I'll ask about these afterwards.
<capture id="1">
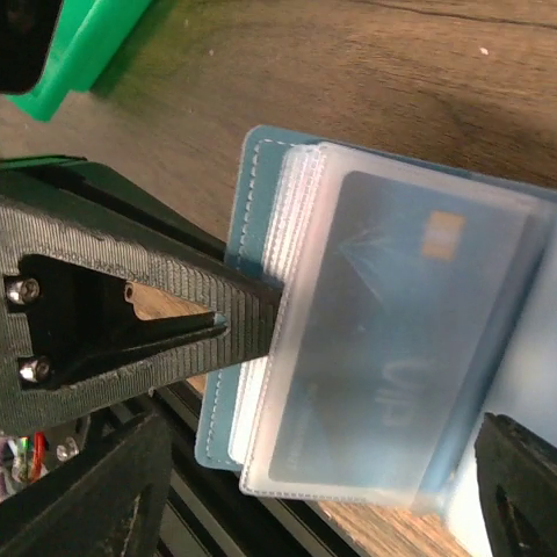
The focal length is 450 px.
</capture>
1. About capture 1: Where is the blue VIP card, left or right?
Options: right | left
right
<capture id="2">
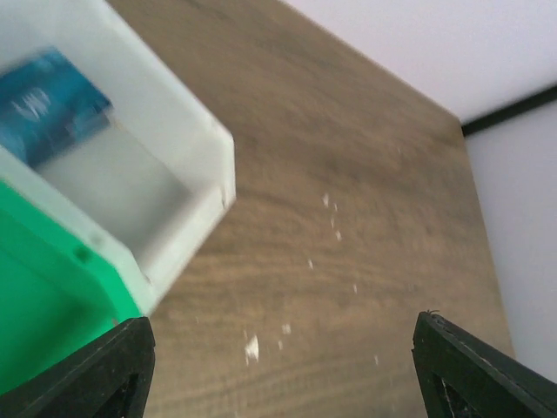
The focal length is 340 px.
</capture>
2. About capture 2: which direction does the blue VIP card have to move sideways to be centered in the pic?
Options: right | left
right
